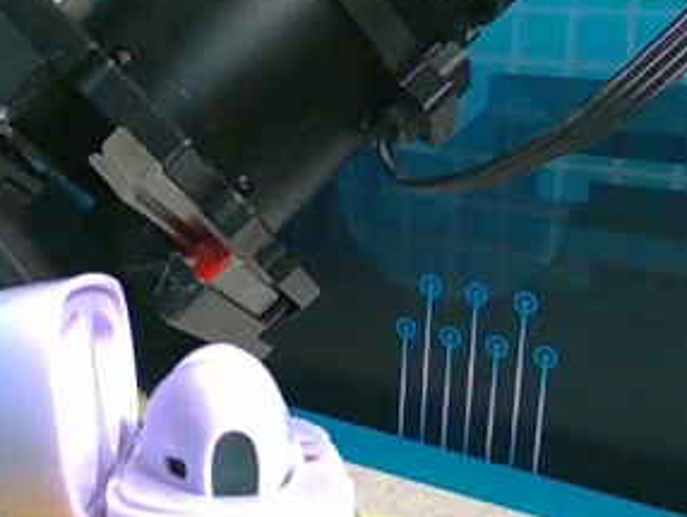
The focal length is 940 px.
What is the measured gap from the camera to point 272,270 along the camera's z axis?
0.166 metres

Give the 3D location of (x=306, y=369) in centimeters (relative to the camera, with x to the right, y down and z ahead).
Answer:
(-3.4, 9.5, 81.8)

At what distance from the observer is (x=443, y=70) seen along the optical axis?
161mm

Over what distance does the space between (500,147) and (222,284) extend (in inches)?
21.73

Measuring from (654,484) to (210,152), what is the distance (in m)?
0.631

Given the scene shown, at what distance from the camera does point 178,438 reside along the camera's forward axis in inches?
2.97

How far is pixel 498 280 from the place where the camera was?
28.05 inches

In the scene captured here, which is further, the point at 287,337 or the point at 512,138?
the point at 287,337

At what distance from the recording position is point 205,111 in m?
0.143

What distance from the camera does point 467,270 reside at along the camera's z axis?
2.370 feet

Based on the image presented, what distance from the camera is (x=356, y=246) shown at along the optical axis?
2.494 feet

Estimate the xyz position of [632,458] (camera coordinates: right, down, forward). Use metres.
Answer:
(0.205, 0.142, 0.704)

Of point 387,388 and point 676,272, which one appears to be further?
point 387,388

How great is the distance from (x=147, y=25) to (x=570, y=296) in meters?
0.584

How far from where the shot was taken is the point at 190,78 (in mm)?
142

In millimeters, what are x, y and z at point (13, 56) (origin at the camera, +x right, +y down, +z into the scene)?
(-45, -28, 123)

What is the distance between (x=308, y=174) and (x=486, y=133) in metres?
0.543

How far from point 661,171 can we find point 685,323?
0.104 metres

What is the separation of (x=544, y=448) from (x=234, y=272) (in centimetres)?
62.1

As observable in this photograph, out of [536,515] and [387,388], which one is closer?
[536,515]

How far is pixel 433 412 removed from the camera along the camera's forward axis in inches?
30.31
